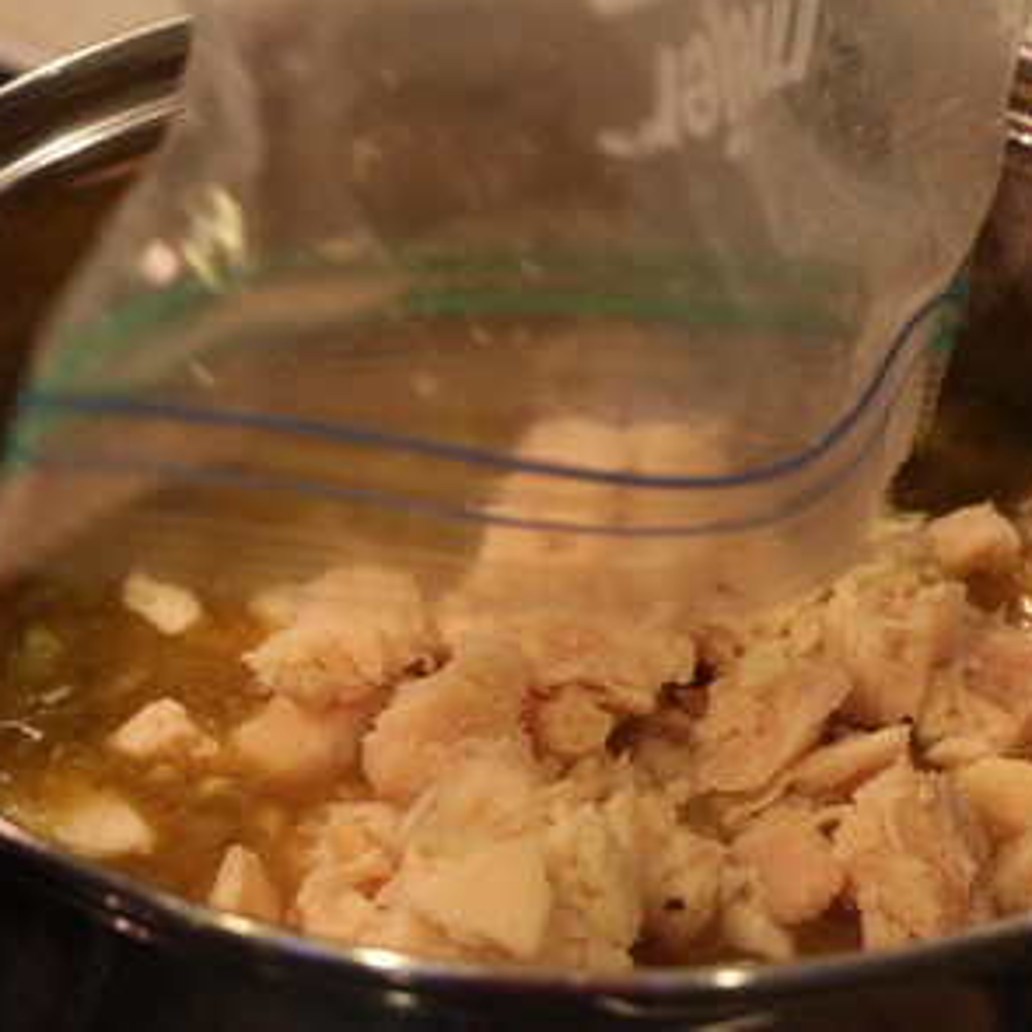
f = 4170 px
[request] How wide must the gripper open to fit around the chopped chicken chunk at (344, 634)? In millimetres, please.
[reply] 17 mm or so.
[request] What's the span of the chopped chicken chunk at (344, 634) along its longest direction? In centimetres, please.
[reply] Roughly 2.5 cm.
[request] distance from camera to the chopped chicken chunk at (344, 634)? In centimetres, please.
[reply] 55.6 cm.
